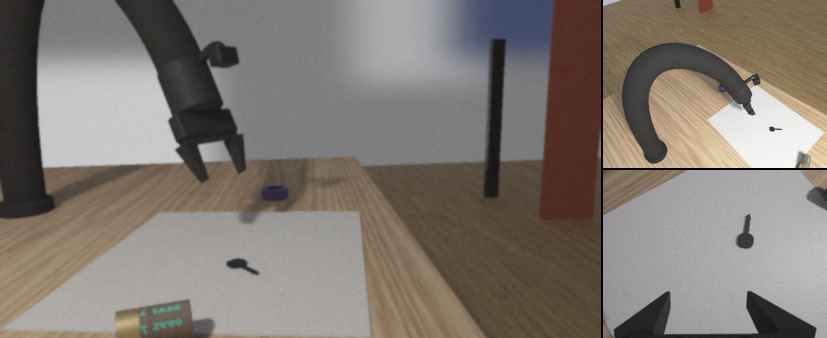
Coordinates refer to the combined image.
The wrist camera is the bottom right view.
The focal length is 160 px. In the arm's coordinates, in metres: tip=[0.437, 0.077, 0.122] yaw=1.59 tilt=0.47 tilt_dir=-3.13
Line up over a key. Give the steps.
Key: pixel (746, 235)
Spot straight below the gripper: (703, 297)
Error right in the image ≈ 0.065 m
Error up in the image ≈ 0.089 m
Image right, in the arm's axes = (cos(yaw), sin(yaw)) = (cos(1.59), sin(1.59)) = (-0.019, 1.000)
Image up, in the arm's axes = (-sin(yaw), cos(yaw)) = (-1.000, -0.019)
Move = error right × image right + error up × image up = 0.065 × (-0.019, 1.000) + 0.089 × (-1.000, -0.019) = (-0.090, 0.063) m
New position = tip + move = (0.437, 0.077) + (-0.090, 0.063) = (0.347, 0.140) m
Length of the move = √((-0.090)² + 0.063²) = 0.110 m
Lined up to begin with (within 0.02 m)? 0.110 ≥ 0.02, so no
